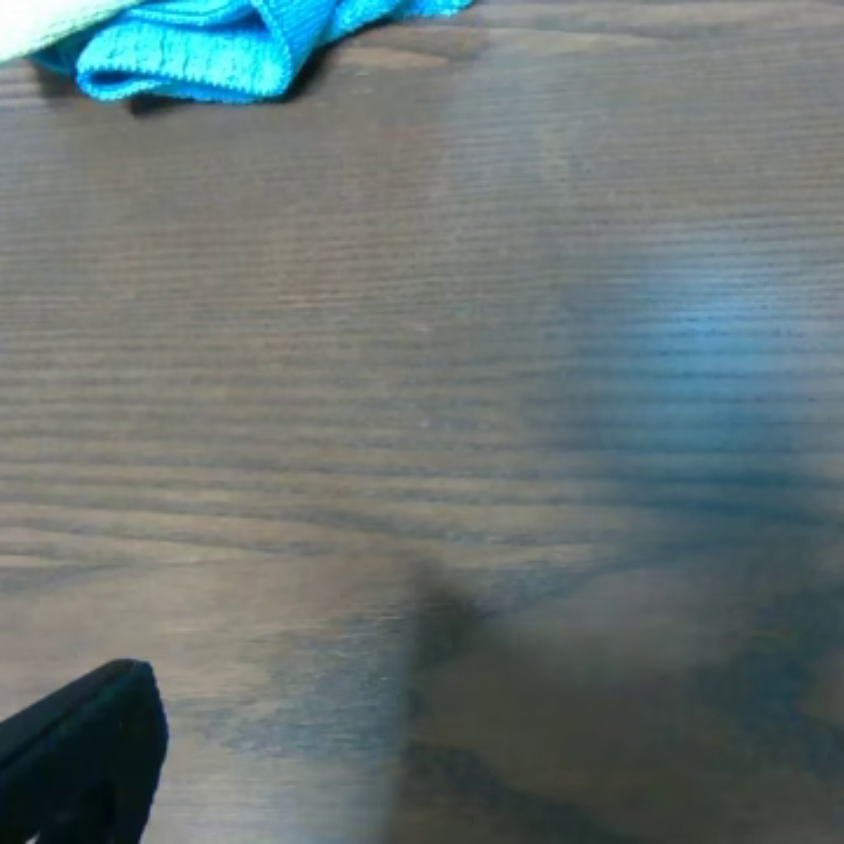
(1) Is the cloth at (216, 50) still farther away than 10 cm along the line the tool tip is pointing?
Solution: yep
(2) How far left/right must the TCP travel to sit in line with the cloth at (216, 50)?
Solution: Should be 9.4 cm to the left.
(3) Estimate the vertical offset, in the gripper's frame, from the end-effector axis to the cloth at (216, 50).
Solution: Target offset 7.3 cm up.
